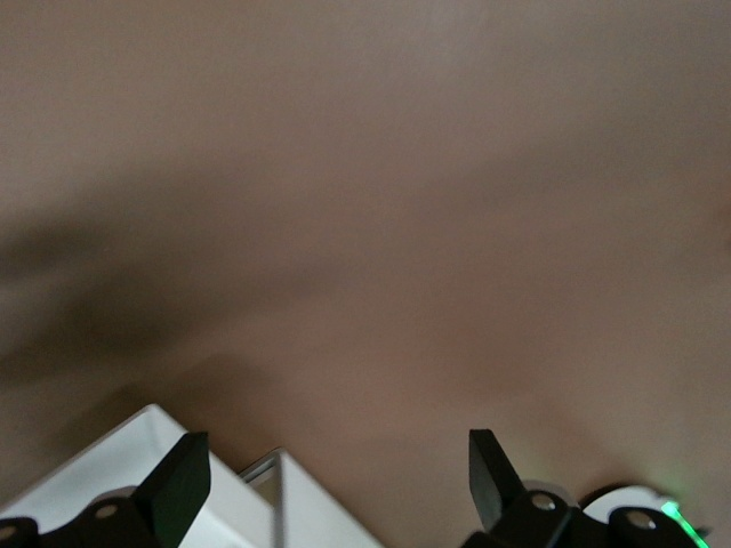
**Find the distance between pixel column 671, row 99 and the camera. Report lengths in mm.**
431

**If I'm looking through this camera, how far away is pixel column 427, row 57 in mm?**
376

**Of the two, pixel column 29, row 55 and pixel column 208, row 317, which one is farther back?**
pixel column 208, row 317

**Which lies at the greater depth: pixel column 286, row 39 or pixel column 699, row 37?**
pixel column 699, row 37

**For this image, determine the depth of pixel column 379, row 354. Report lengths in mm.**
474

